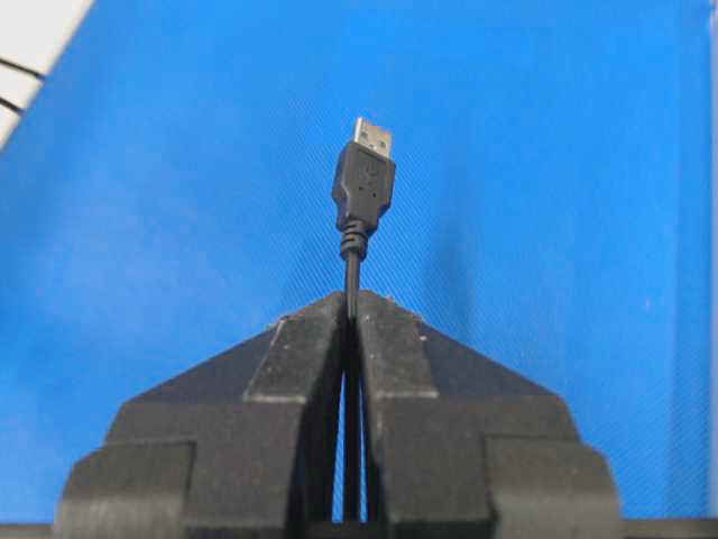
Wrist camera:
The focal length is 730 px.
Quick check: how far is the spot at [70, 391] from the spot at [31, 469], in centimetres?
2.3 cm

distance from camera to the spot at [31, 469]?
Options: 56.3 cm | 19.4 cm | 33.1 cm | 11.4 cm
19.4 cm

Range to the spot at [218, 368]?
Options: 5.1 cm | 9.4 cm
9.4 cm

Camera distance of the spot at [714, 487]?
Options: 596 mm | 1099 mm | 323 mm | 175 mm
175 mm

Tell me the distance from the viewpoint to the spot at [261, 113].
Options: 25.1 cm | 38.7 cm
25.1 cm

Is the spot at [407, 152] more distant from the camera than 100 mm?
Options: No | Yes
Yes

